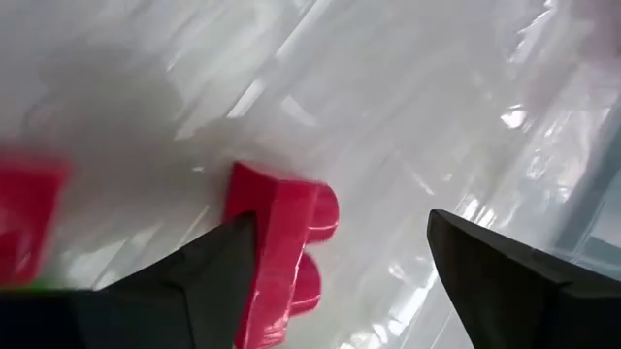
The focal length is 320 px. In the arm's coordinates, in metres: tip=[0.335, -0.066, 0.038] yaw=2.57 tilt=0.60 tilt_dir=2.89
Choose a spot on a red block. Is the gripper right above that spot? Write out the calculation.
Red block: at (280, 241)
Going straight down, the gripper lands at: (316, 217)
Gap right in the picture ≈ -0.018 m
Gap up in the picture ≈ -0.006 m
Picture right, in the arm's axes = (cos(yaw), sin(yaw)) = (cos(2.57), sin(2.57)) = (-0.841, 0.541)
Picture up, in the arm's axes = (-sin(yaw), cos(yaw)) = (-0.541, -0.841)
Move = gap right × picture right + gap up × picture up = -0.018 × (-0.841, 0.541) + (-0.006) × (-0.541, -0.841) = (0.018, -0.005) m
Target = tip + move = (0.335, -0.066) + (0.018, -0.005) = (0.353, -0.071) m
Distance to move = √(0.018² + (-0.005)²) = 0.019 m
Lined up (within 0.02 m)? 0.019 < 0.02, so yes
